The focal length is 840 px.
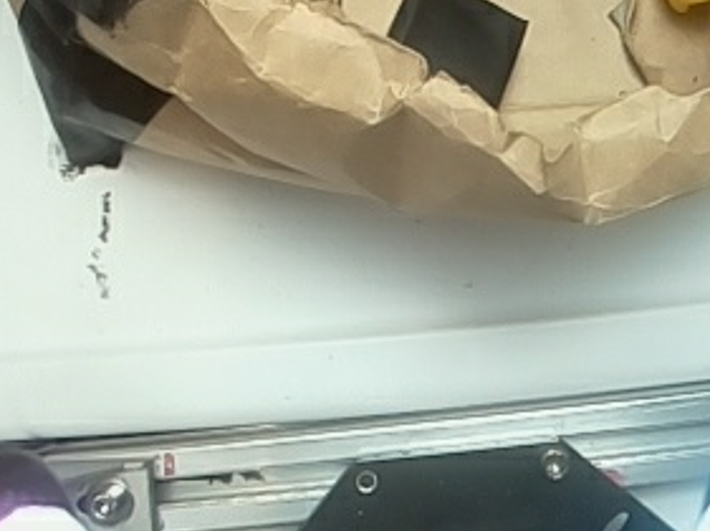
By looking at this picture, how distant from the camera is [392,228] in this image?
0.28 m

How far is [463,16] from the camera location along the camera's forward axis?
10.36 inches

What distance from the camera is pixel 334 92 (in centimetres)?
17.8

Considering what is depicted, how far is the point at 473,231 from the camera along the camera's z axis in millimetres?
285
